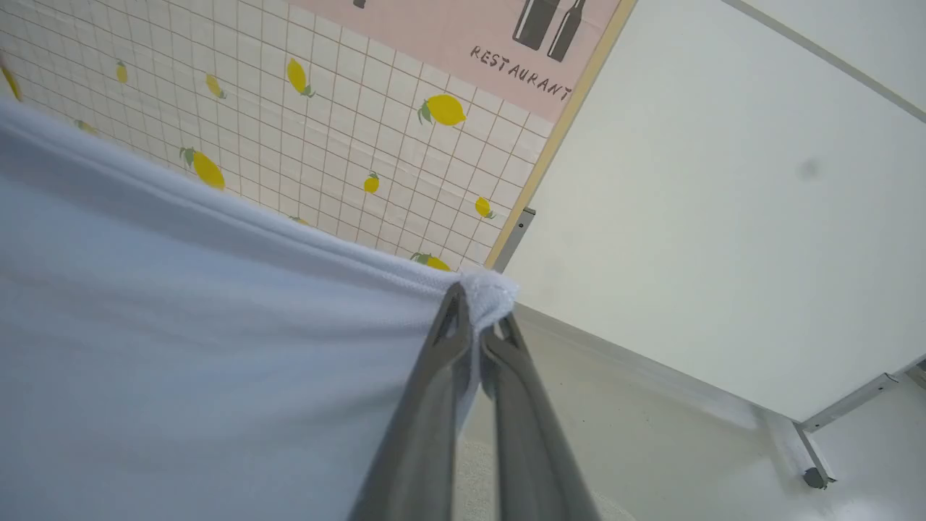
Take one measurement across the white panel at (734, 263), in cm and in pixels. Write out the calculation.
Physical size ≈ 85.1 cm
Endpoints: (687, 374), (822, 58)
Apparent size = √((822 - 687)² + (374 - 58)²) = 344 px
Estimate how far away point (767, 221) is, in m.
0.788
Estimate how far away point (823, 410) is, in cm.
105.4
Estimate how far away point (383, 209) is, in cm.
77.7
